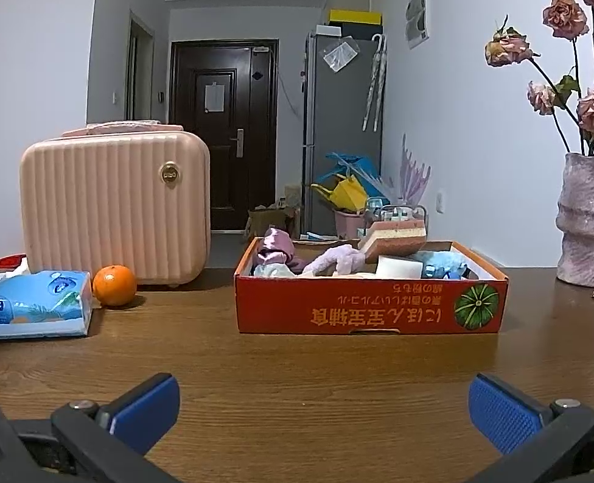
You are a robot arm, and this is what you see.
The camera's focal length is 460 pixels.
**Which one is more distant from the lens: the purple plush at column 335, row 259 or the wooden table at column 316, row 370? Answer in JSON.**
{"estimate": "purple plush"}

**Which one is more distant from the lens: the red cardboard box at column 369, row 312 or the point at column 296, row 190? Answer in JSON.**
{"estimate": "point at column 296, row 190"}

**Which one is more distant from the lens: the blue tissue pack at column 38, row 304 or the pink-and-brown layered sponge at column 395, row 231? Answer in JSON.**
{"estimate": "pink-and-brown layered sponge"}

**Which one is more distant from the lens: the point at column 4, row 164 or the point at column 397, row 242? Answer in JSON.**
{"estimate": "point at column 4, row 164"}

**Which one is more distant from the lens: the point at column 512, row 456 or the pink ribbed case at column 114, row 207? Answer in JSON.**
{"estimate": "pink ribbed case at column 114, row 207"}

